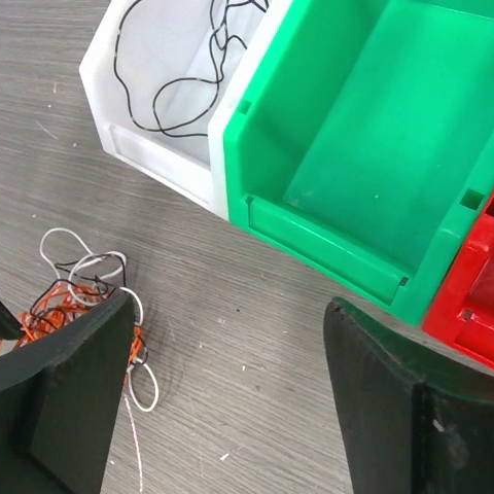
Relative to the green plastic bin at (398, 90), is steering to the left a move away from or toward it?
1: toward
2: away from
2: away from
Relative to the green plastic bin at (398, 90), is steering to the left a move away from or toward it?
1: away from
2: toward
1: away from
